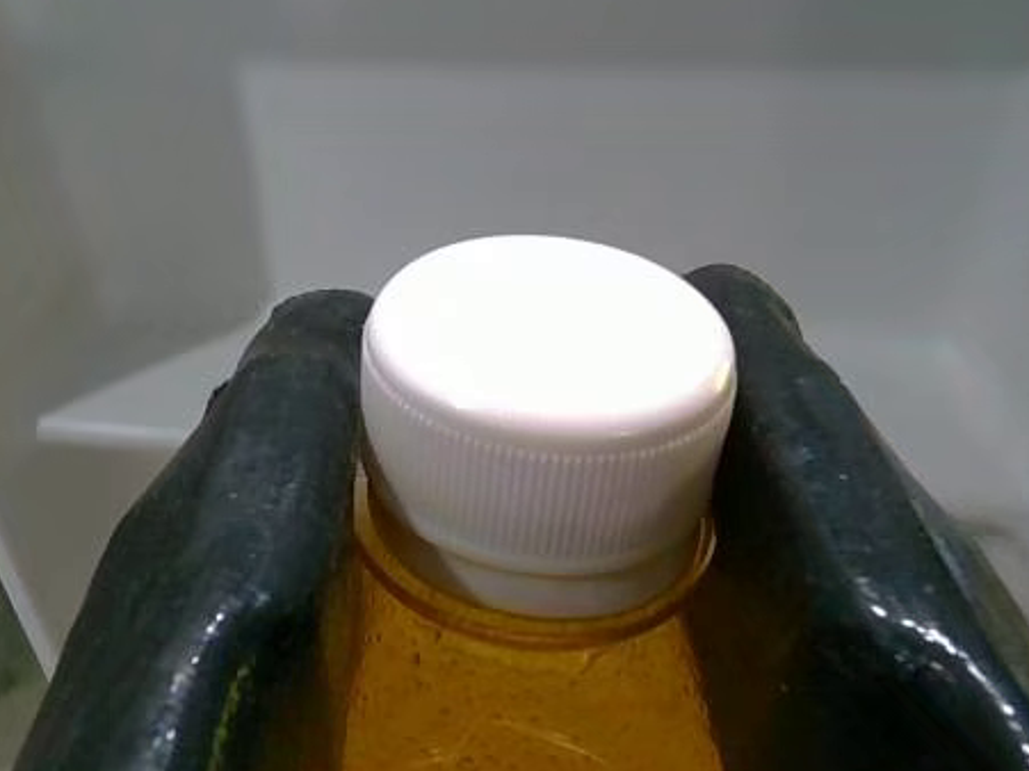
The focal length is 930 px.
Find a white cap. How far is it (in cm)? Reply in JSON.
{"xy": [551, 398], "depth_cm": 6.3}
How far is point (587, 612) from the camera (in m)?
0.068
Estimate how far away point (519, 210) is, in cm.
28.6
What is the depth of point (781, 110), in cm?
25.2
